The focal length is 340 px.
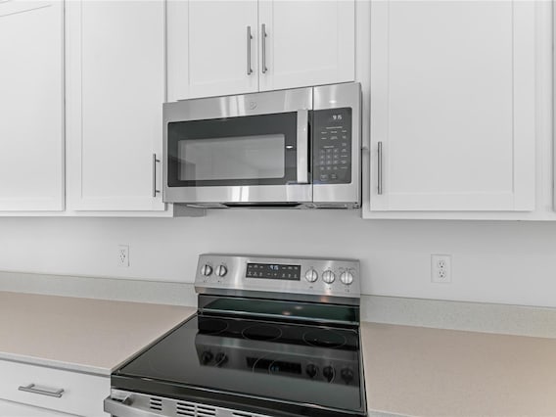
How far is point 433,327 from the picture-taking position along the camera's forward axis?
1.36 meters

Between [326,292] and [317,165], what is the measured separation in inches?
21.2

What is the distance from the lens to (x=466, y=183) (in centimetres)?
108

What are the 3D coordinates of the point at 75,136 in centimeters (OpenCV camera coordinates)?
(-87, -31, 143)

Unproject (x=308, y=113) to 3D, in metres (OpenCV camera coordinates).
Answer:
(0.10, -0.32, 1.15)

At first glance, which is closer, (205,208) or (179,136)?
(179,136)

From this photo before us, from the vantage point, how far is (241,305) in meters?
1.48

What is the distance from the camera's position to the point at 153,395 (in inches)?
36.6

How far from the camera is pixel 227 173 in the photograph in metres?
1.23

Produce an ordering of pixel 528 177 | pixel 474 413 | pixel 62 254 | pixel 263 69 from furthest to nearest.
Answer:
pixel 62 254 → pixel 263 69 → pixel 528 177 → pixel 474 413

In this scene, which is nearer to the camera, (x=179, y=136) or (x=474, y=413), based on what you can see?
(x=474, y=413)

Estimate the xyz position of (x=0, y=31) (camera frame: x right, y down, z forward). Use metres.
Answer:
(-1.30, -0.82, 1.53)

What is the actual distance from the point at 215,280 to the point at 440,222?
0.98 meters

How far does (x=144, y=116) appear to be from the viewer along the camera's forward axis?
4.43ft

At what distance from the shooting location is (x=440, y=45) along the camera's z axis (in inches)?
43.0

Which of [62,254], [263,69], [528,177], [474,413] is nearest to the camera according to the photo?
[474,413]

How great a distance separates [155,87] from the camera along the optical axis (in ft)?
4.39

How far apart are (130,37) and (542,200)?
1578 mm

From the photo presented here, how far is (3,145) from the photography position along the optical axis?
4.99 ft

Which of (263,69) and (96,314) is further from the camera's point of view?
(96,314)

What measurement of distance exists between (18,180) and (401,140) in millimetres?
1645

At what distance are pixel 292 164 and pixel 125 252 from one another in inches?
43.0

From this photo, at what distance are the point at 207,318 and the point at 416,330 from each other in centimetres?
86
